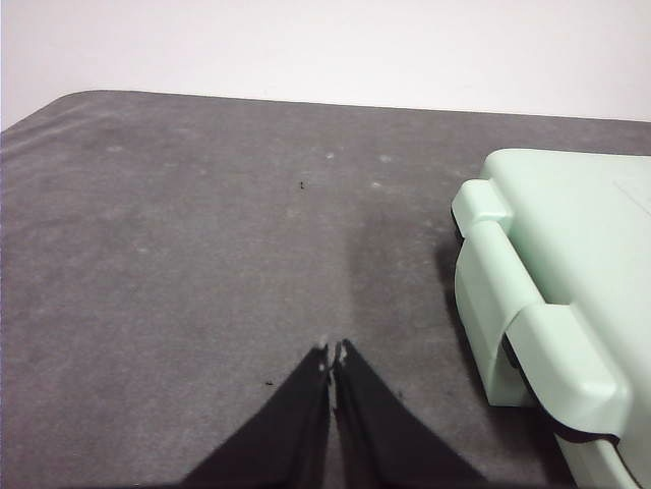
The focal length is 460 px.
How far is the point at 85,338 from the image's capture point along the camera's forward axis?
0.894 ft

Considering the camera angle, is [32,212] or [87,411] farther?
[32,212]

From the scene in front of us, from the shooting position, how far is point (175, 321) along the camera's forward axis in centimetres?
28.9

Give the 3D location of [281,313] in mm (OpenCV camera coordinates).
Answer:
(-34, 45, 301)

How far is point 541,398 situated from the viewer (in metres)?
0.184

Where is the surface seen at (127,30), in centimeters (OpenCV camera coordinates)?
(-27.9, -29.2, 63.2)

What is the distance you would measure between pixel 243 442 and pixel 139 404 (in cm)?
18.9

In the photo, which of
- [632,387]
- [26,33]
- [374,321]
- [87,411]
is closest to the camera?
[632,387]

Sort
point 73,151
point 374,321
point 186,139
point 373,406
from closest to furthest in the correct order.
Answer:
point 373,406, point 374,321, point 73,151, point 186,139

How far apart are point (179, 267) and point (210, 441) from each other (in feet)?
0.480

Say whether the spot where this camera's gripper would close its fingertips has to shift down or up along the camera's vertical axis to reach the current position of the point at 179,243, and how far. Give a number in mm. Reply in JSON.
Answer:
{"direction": "up", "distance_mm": 30}

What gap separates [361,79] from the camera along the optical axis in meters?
0.668

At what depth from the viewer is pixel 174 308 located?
298 mm

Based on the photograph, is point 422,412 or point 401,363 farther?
point 401,363

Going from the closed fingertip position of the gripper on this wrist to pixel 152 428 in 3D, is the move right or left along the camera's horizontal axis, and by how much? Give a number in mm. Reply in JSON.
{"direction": "left", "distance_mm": 90}

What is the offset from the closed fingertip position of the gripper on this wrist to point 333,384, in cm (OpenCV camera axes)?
(-0.1, 4.7, 13.0)

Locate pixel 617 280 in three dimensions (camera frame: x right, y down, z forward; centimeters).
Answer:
(12.6, 1.6, 20.6)

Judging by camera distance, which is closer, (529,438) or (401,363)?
(529,438)

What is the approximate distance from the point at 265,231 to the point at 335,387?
0.550ft

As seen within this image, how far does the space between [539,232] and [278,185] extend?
26.9 cm

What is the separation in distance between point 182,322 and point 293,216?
151mm

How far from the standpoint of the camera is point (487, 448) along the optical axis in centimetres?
22.8

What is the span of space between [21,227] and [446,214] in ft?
1.160

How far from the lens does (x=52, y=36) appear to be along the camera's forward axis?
635mm

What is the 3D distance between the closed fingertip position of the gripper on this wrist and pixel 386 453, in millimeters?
52

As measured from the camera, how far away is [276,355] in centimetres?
27.1

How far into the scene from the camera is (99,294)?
0.305 m
